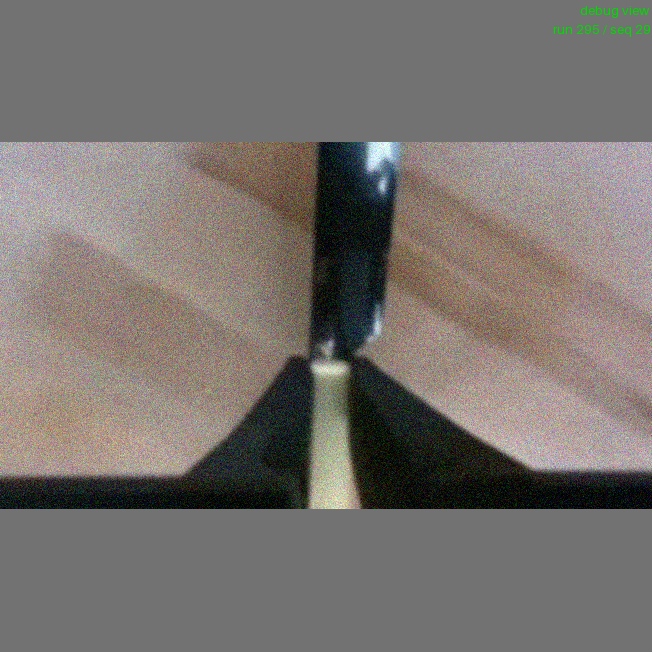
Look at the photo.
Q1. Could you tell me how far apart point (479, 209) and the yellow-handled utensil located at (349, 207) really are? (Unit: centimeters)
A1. approx. 3.2 cm

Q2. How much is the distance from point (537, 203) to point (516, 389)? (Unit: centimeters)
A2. approx. 4.9 cm

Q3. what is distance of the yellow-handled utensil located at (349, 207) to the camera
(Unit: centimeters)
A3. approx. 9.9 cm

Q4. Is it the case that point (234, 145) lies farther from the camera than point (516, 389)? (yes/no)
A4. no

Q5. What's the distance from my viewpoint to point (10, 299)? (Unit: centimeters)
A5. approx. 11.9 cm

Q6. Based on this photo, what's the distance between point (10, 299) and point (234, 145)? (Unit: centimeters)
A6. approx. 7.6 cm

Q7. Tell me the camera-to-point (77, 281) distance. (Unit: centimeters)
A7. approx. 11.7 cm

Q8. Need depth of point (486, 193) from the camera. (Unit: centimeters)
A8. approx. 10.7 cm

